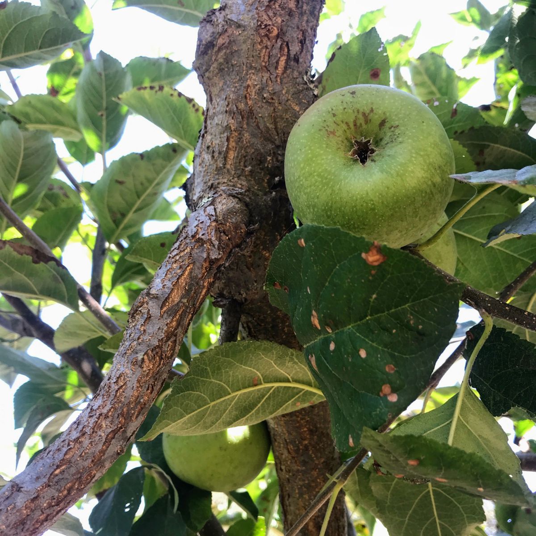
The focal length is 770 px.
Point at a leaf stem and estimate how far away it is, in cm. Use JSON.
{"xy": [467, 373], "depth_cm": 34.6}
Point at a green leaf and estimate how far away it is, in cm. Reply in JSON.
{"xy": [361, 321], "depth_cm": 28.8}
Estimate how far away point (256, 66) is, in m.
0.411
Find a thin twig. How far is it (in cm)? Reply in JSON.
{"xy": [97, 265], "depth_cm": 55.6}
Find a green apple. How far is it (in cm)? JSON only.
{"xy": [370, 164], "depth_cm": 32.7}
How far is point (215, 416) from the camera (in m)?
0.370
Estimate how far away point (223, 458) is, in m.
0.445
